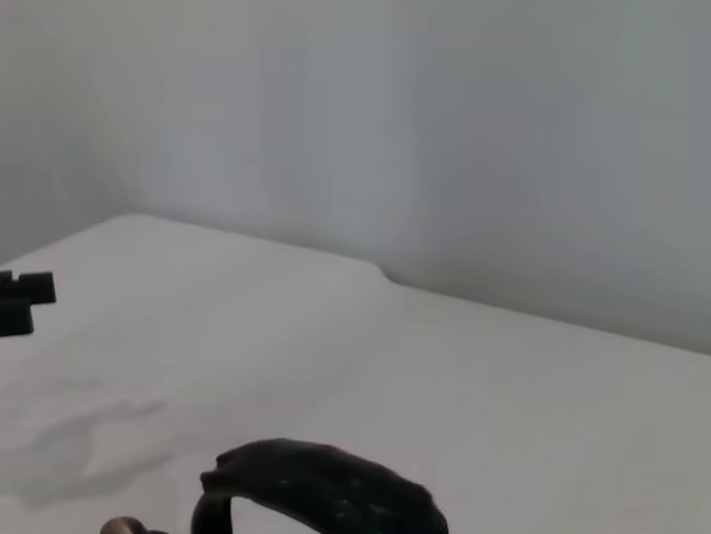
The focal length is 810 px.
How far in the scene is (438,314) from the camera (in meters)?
0.593

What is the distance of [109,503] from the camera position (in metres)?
0.458

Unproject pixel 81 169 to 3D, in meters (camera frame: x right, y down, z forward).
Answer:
(-0.334, -0.119, 0.998)

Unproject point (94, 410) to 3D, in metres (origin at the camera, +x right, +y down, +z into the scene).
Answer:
(-0.178, 0.098, 0.558)

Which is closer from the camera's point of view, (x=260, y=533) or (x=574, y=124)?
(x=260, y=533)

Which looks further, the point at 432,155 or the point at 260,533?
the point at 432,155

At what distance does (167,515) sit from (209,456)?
51 millimetres

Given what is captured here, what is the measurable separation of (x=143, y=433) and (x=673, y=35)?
39.3 centimetres

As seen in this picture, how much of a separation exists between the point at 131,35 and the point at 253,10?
193 millimetres

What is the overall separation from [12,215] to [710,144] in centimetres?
101.7

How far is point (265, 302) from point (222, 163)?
19.3cm

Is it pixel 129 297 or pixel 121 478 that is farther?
pixel 129 297

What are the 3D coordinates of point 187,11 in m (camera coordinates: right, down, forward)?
(-0.149, -0.227, 0.730)

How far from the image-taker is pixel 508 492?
16.05 inches

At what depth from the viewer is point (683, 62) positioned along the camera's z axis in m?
0.456

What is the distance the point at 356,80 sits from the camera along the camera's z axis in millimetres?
628

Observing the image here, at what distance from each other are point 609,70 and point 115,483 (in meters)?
0.377

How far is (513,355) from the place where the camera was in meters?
0.524

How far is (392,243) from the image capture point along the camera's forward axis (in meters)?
0.677

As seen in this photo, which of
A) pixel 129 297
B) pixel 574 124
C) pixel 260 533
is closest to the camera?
pixel 260 533

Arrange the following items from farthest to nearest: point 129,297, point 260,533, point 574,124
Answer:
point 129,297 > point 574,124 > point 260,533

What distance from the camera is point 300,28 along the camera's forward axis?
0.644 m

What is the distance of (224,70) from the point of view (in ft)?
2.401
